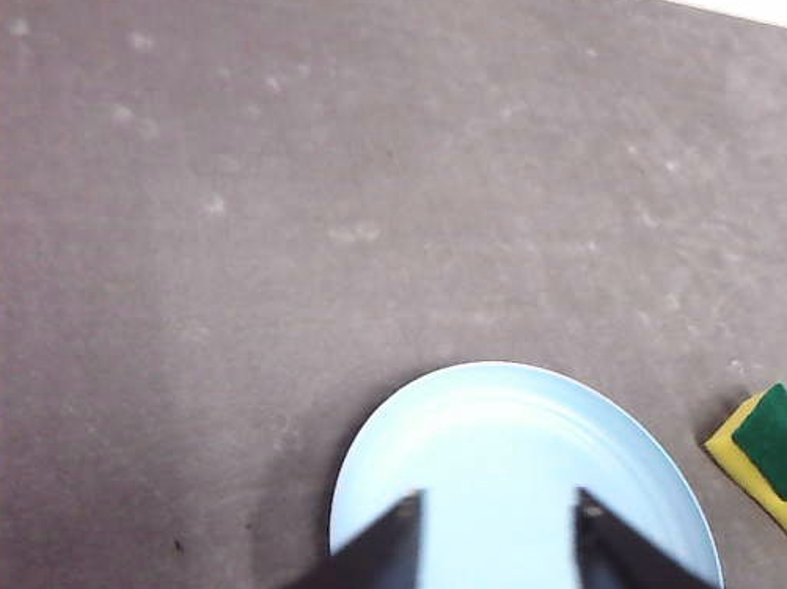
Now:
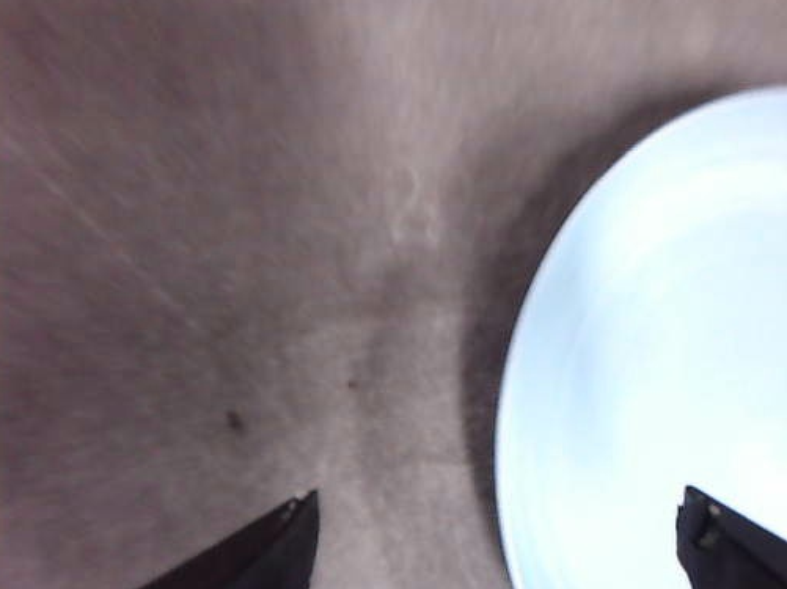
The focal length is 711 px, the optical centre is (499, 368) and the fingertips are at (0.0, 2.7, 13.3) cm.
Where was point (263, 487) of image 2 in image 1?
[194, 582]
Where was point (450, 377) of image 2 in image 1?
[308, 521]
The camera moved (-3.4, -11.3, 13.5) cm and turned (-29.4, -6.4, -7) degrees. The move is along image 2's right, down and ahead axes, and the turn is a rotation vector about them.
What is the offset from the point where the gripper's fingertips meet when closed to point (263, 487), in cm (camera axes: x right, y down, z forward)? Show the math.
Match in image 1: (194, 582)
Lens distortion: small
Corrected for the turn = (194, 582) rotated by (29.4, 6.4, 7) degrees = (287, 175)
Shift in y = 175 − 487 = -312 px
Pixels from centre = 175 − 368 = -193 px
Depth = (focal length × move down − pixels from centre × move ahead) / shift = (711 × (-11.3) − (-193) × 13.5) / (-312) = (-8034.3 − (-2605.5)) / (-312) = -5428.8 / (-312) = 17.4 cm
Right of the camera = (x − centre x) × depth / focal length = (263 − 499) × 17.4 / 711 = -5.8 cm
Down from the camera = (y − centre y) × depth / focal length = (487 − 368) × 17.4 / 711 = 2.9 cm
From the fingertips = (right, down, depth) − fingertips = (-5.8, 2.9, 17.4) − (0.0, 2.7, 13.3) = (-5.8, 0.2, 4.1) cm
Between the fingers? no
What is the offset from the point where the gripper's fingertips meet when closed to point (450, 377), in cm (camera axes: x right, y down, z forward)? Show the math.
Match in image 1: (308, 521)
Lens distortion: small
Corrected for the turn = (308, 521) rotated by (29.4, 6.4, 7) degrees = (394, 128)
Shift in y = 128 − 377 = -249 px
Pixels from centre = 128 − 368 = -240 px
Depth = (focal length × move down − pixels from centre × move ahead) / shift = (711 × (-11.3) − (-240) × 13.5) / (-249) = (-8034.3 − (-3240)) / (-249) = -4794.3 / (-249) = 19.3 cm
Right of the camera = (x − centre x) × depth / focal length = (450 − 499) × 19.3 / 711 = -1.3 cm
Down from the camera = (y − centre y) × depth / focal length = (377 − 368) × 19.3 / 711 = 0.2 cm
From the fingertips = (right, down, depth) − fingertips = (-1.3, 0.2, 19.3) − (0.0, 2.7, 13.3) = (-1.3, -2.5, 6.0) cm
Between the fingers? no
